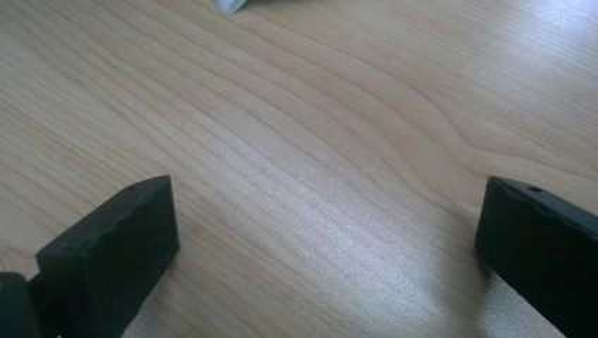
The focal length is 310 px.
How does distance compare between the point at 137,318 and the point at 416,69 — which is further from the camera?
the point at 416,69

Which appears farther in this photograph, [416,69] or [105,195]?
[416,69]

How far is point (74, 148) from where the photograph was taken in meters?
0.11

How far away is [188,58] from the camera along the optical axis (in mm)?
131

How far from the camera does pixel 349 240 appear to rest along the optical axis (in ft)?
0.32

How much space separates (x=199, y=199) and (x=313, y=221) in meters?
0.04

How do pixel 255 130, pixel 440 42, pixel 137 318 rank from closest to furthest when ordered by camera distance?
1. pixel 137 318
2. pixel 255 130
3. pixel 440 42

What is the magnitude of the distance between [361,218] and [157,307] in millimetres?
67

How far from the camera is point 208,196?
103 millimetres

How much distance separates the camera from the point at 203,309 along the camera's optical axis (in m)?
0.09

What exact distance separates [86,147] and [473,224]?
13.8 cm

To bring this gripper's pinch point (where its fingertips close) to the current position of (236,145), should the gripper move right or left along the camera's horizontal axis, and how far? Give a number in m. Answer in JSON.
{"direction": "left", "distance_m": 0.032}

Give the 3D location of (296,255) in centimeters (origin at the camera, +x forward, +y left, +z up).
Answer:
(9.5, 0.0, -2.7)

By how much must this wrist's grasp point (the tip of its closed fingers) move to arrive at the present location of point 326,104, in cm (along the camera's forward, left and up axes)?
(0.8, -0.2, 3.2)

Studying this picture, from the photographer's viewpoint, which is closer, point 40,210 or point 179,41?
point 40,210

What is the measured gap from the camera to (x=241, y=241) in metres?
0.10

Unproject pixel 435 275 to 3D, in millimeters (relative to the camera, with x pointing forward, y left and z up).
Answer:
(92, -41, -32)

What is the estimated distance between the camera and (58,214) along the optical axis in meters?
0.10

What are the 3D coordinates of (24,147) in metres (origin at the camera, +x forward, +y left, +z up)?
(0.112, 0.101, 0.008)

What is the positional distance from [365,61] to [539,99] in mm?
70

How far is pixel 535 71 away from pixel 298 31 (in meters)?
0.10

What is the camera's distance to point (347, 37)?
5.38 inches

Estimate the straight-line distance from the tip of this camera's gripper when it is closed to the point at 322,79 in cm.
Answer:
4.5

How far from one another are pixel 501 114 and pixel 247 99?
3.89 inches

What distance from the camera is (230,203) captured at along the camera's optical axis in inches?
4.03

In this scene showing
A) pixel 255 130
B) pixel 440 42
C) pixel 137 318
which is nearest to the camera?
pixel 137 318

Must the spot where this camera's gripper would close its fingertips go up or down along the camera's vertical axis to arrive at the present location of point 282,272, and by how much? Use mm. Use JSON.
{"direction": "down", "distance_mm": 25}
